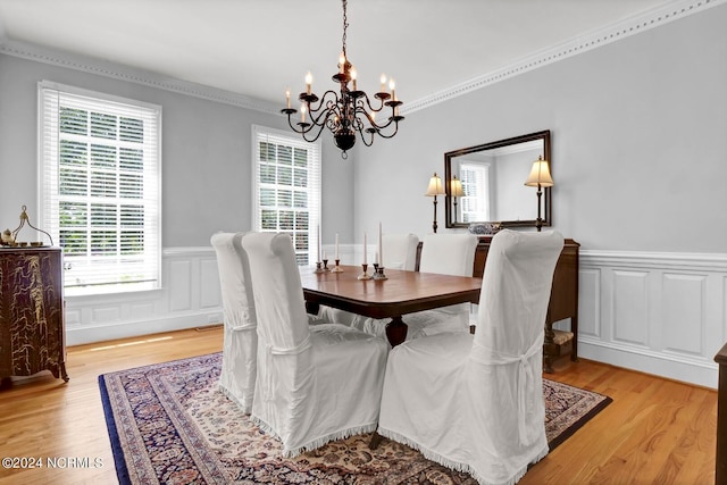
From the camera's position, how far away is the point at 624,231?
3086 mm

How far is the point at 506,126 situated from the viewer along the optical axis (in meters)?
3.88

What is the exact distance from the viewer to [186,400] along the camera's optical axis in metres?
2.47

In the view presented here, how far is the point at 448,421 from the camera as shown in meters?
1.68

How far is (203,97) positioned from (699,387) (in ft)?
16.9

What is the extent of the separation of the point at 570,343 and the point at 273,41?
11.7ft

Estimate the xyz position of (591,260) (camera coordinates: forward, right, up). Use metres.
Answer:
(3.28, 1.90, -0.15)

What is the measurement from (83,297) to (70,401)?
1560 mm

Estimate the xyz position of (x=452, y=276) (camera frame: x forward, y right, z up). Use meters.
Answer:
(2.66, 0.60, -0.23)

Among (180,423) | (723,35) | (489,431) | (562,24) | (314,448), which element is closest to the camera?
(489,431)

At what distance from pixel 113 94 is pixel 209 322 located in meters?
2.55

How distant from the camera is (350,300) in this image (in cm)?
183

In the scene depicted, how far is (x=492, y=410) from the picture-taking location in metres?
1.52

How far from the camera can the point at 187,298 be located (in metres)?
4.36

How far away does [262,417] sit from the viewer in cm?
207

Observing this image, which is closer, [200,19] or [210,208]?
[200,19]

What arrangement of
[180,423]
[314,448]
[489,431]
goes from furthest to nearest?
[180,423], [314,448], [489,431]

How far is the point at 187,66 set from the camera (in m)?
3.88

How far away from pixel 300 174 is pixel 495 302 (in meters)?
4.16

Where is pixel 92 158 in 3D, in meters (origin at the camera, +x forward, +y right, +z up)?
(3.77, -2.59, 0.80)

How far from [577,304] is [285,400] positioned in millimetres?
2623

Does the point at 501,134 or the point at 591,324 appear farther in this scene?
the point at 501,134

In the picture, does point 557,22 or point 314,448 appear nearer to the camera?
point 314,448
